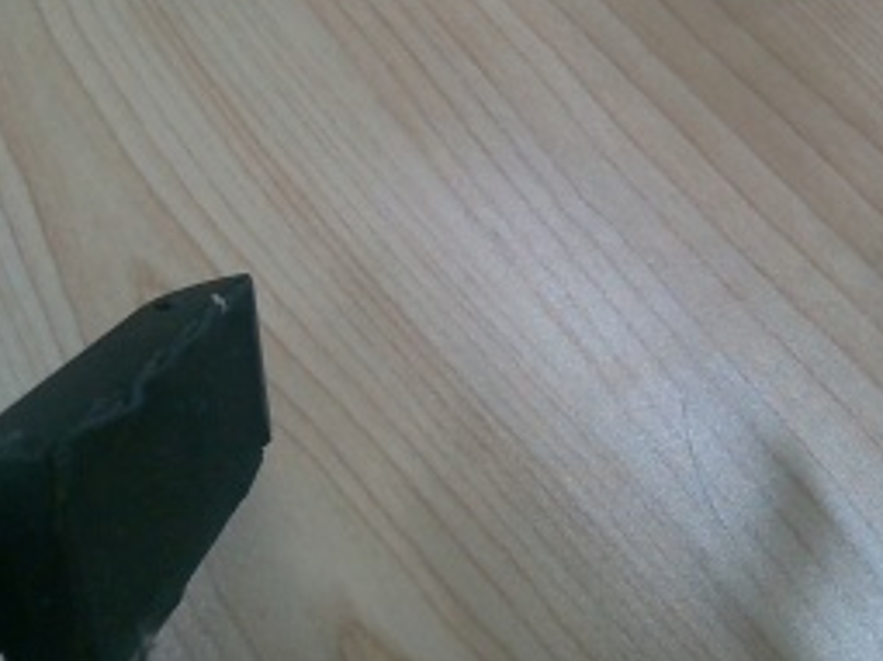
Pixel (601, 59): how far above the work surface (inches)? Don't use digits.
Zero inches
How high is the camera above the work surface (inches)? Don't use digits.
Five inches
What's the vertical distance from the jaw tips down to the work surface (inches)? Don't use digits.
One inch
